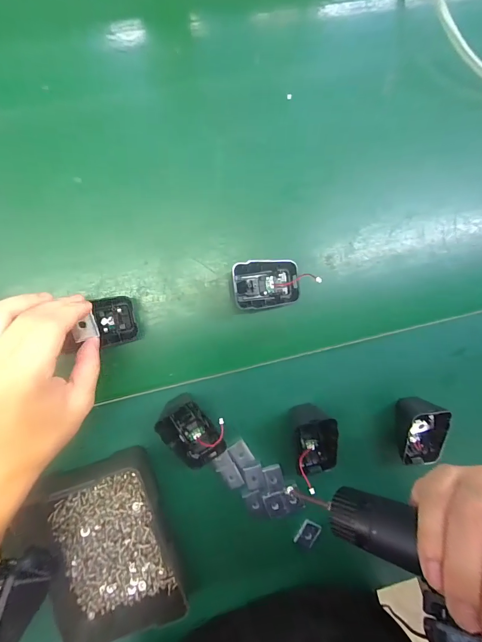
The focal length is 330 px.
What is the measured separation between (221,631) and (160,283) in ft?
1.376

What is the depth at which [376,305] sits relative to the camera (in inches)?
15.16

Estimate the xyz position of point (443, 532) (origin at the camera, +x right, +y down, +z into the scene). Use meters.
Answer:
(0.106, 0.111, 0.174)

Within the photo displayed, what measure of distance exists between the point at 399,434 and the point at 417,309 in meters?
0.154

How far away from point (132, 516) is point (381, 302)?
34.7 centimetres

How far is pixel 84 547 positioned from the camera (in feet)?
1.061

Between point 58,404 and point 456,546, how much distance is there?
250 mm

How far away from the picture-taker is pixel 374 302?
1.258 feet

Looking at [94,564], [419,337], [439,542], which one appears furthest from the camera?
[419,337]

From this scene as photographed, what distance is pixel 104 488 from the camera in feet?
1.075

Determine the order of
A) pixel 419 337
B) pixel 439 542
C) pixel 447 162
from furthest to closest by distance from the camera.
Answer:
1. pixel 419 337
2. pixel 447 162
3. pixel 439 542

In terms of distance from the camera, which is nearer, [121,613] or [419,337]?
[121,613]

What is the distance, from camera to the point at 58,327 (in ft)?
0.757

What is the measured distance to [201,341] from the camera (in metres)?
0.348

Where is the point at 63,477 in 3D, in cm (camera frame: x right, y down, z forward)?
(-17.6, 15.5, 33.0)

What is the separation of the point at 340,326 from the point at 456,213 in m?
0.174

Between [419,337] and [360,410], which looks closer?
[360,410]

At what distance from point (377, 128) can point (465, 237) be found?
0.160 meters

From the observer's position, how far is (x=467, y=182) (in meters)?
0.365

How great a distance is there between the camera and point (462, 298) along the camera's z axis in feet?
1.354

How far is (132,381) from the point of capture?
34.0 centimetres

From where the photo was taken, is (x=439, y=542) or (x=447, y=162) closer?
(x=439, y=542)

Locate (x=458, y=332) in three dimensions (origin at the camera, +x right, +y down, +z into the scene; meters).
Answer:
(0.292, 0.015, 0.447)
